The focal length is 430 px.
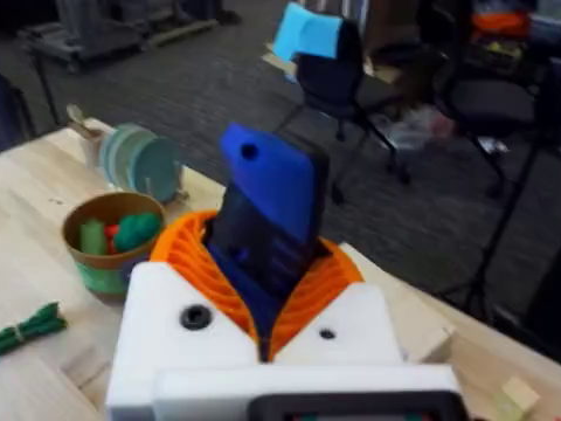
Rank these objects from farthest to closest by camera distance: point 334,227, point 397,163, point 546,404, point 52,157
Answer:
point 397,163 → point 334,227 → point 52,157 → point 546,404

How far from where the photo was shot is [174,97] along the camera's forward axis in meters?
3.348

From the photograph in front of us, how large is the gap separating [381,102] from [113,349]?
2.012 metres

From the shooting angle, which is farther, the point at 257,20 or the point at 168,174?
the point at 257,20

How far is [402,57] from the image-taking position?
287.8 centimetres

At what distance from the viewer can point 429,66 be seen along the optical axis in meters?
2.852

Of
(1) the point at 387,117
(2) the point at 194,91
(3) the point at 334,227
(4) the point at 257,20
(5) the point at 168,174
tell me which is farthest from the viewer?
(4) the point at 257,20

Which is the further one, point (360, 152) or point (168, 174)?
point (360, 152)

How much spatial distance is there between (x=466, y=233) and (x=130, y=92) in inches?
105.56

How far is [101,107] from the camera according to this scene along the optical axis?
3152 mm

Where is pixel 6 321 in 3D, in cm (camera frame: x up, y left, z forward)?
(-14.6, 36.2, 54.8)

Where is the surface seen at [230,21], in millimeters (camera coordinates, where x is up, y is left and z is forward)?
(2298, 606, 5138)

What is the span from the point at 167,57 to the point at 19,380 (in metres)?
4.019

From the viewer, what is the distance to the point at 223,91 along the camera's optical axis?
3.471 meters

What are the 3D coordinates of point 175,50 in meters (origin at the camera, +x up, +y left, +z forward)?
(1.616, 1.059, 4.251)

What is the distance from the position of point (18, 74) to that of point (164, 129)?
157.9cm

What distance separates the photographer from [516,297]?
1.861 metres

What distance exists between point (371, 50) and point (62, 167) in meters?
2.630

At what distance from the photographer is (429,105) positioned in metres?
2.985

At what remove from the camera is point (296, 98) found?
341.7 cm

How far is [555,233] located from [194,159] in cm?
200.6

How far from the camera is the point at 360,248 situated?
2.056 metres

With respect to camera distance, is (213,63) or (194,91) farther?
(213,63)
